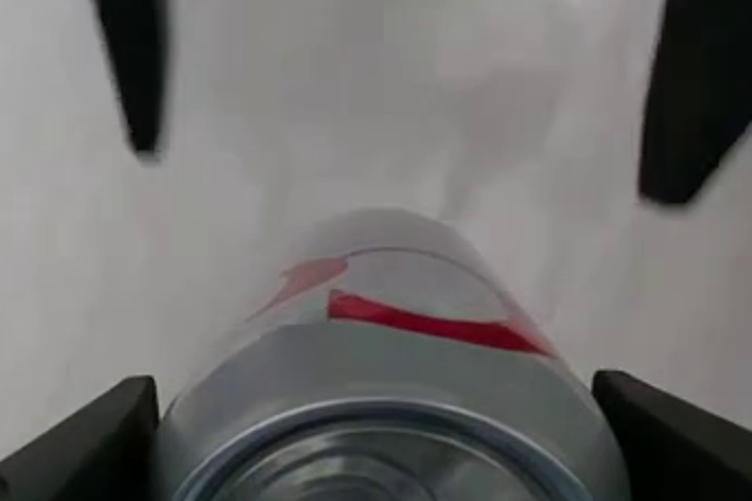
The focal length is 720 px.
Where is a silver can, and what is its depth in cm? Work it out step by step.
Location: (393, 499)
Endpoints: (157, 453), (618, 453)
Apparent span = 618 − 157 = 461 px
True span ≈ 5.4 cm
Depth = focal length × true span ÷ apparent span = 720 × 5.4 ÷ 461 = 8.4 cm
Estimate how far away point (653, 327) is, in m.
0.235
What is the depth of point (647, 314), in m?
0.235
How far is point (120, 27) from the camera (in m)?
0.099
